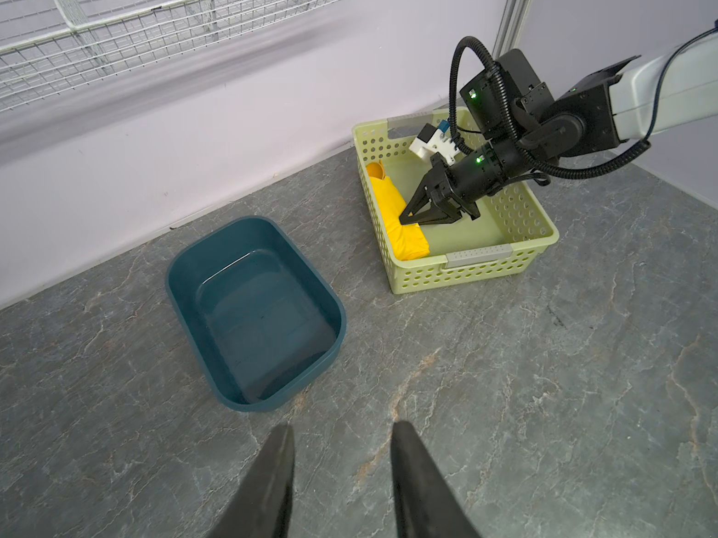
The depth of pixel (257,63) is 477mm.
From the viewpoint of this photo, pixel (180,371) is 391mm away.
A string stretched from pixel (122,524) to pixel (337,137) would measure 650mm.
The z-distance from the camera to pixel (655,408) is 370mm.
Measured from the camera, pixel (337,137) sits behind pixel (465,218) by 134mm.
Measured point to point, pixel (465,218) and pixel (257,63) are 407mm apart.
